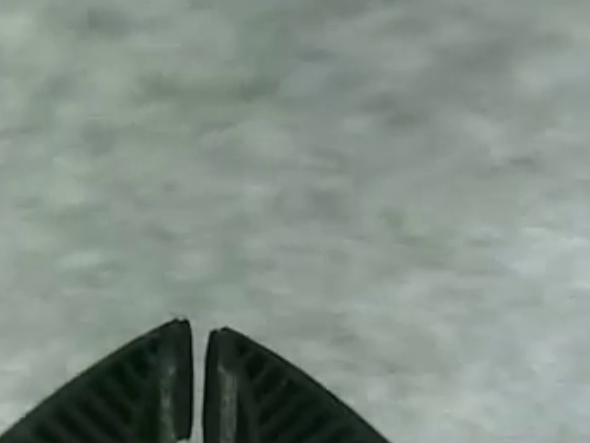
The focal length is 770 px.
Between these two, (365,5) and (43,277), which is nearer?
(365,5)

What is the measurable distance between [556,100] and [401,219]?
0.043 m

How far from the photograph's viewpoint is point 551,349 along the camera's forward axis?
8.27 inches

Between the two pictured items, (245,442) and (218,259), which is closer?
(245,442)

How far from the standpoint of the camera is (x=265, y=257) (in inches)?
7.56

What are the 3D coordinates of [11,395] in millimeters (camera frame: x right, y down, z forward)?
(-81, 50, 218)

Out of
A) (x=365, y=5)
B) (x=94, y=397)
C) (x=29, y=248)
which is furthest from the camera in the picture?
(x=29, y=248)

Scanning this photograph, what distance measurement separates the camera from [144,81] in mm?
166

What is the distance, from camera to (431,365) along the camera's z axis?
0.698 feet

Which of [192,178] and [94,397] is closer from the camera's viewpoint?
[94,397]

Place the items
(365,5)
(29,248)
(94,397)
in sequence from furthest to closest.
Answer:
1. (29,248)
2. (365,5)
3. (94,397)

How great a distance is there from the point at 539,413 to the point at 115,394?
15.1 cm

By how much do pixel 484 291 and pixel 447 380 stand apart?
1.23 inches

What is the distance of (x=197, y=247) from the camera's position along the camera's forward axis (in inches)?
7.46

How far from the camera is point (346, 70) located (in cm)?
16.6

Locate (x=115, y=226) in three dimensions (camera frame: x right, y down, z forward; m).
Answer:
(-0.044, 0.001, 0.186)

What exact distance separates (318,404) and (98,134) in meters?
0.092

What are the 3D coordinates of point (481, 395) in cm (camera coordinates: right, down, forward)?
(5.1, 4.8, 21.9)

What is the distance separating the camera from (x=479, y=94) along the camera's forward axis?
0.168 metres

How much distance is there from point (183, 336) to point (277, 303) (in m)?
0.078

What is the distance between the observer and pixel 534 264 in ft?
0.637

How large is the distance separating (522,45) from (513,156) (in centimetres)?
2.6

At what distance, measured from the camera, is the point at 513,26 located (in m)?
0.160
